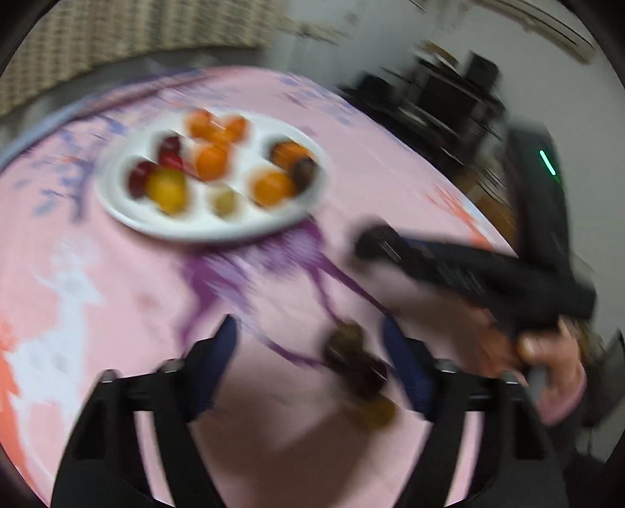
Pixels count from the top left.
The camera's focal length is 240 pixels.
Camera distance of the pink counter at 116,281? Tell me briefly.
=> The range from the camera to the pink counter at 116,281 is 14.5 centimetres.
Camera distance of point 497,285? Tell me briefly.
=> The range from the camera to point 497,285 is 8.9 centimetres.
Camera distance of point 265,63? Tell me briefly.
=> The range from the camera to point 265,63 is 86.0 centimetres.
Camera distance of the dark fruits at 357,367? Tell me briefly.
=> The range from the camera to the dark fruits at 357,367 is 13.2 centimetres.
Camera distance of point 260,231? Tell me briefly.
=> The range from the camera to point 260,231 is 16.9 centimetres.
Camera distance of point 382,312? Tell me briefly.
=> The range from the camera to point 382,312 is 19.5 centimetres.
